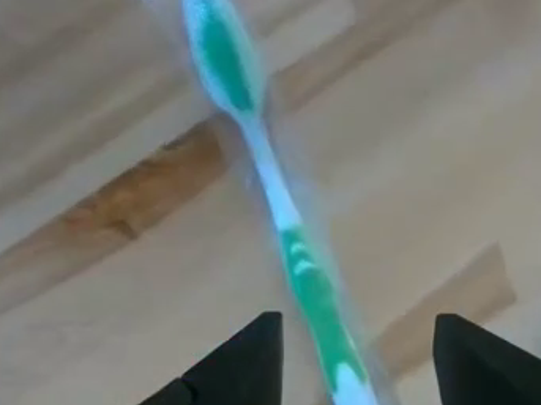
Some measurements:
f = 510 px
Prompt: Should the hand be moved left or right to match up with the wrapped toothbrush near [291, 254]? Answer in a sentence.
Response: For alignment with the wrapped toothbrush near [291, 254], the direction of travel is left.

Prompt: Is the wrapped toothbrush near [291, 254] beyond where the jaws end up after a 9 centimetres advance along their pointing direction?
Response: No

